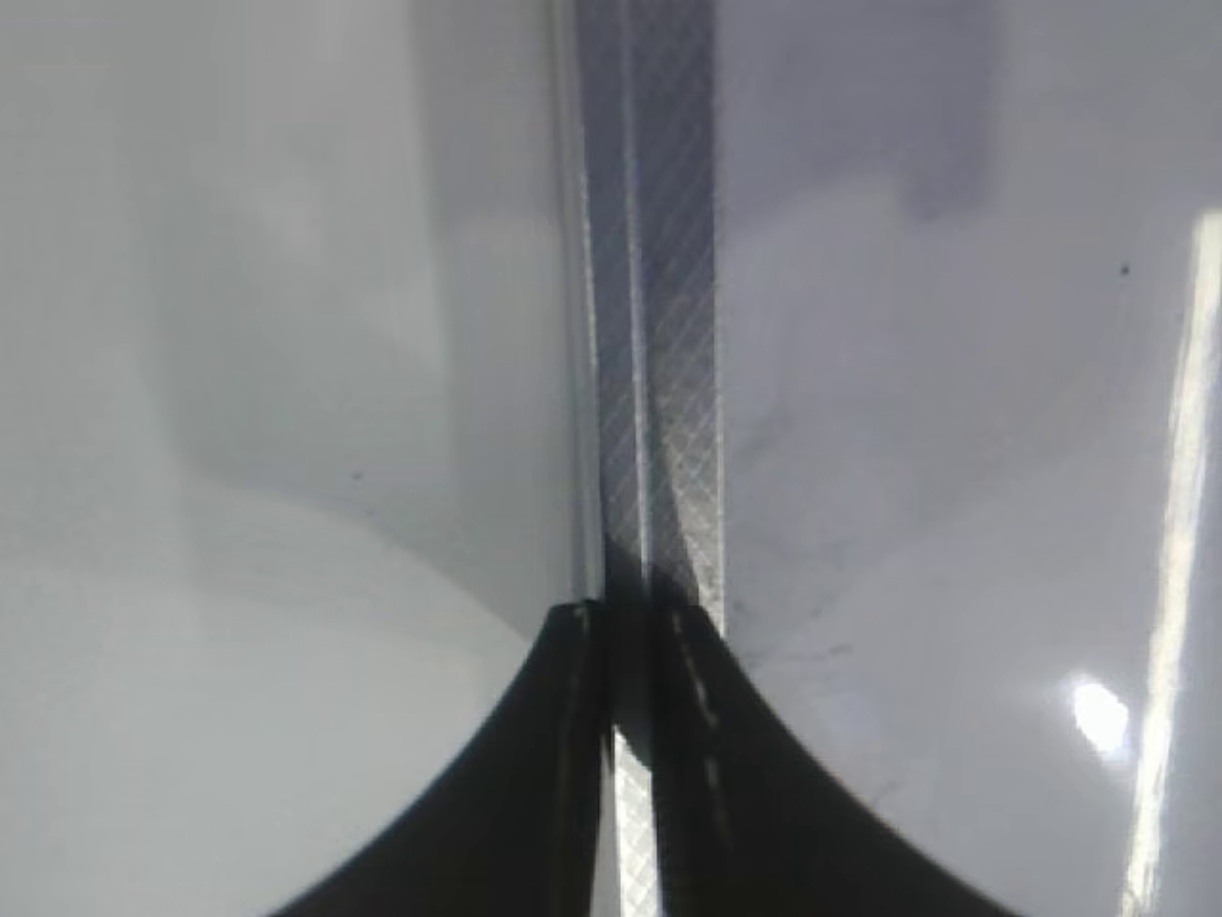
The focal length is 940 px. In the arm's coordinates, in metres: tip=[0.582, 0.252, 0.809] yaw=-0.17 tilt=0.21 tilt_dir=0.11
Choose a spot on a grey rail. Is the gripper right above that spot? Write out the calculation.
Grey rail: at (659, 383)
Where the gripper would land: (625, 666)
Gap right in the picture ~ 0.002 m
Gap up in the picture ~ 0.040 m
Picture right, in the arm's axes = (cos(yaw), sin(yaw)) = (cos(-0.17), sin(-0.17)) = (0.986, -0.169)
Picture up, in the arm's axes = (-sin(yaw), cos(yaw)) = (0.169, 0.986)
Move = gap right * picture right + gap up * picture up = 0.002 * (0.986, -0.169) + 0.040 * (0.169, 0.986) = (0.009, 0.039) m
Goal = tip + move = (0.582, 0.252) + (0.009, 0.039) = (0.591, 0.291) m
Length of the move = sqrt(0.009**2 + 0.039**2) = 0.040 m
Lined up (within 0.02 m)? 0.040 >= 0.02, so no
